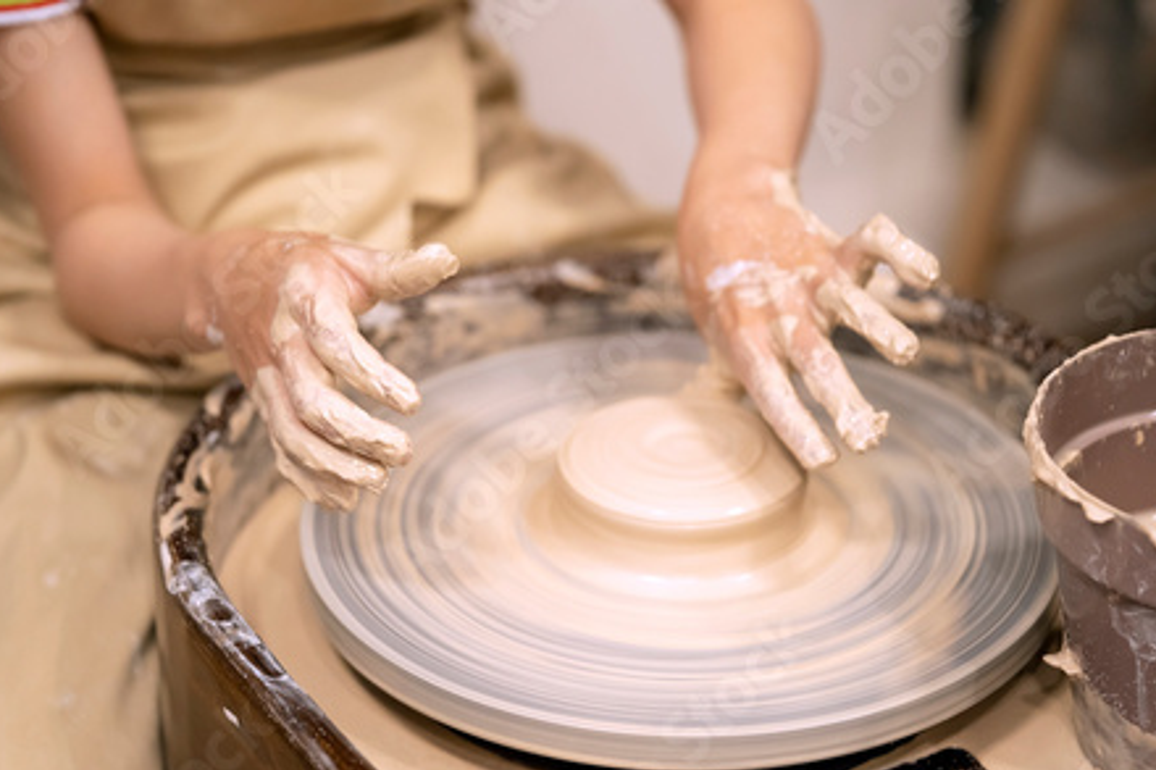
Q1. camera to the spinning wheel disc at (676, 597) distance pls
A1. 89.2 cm

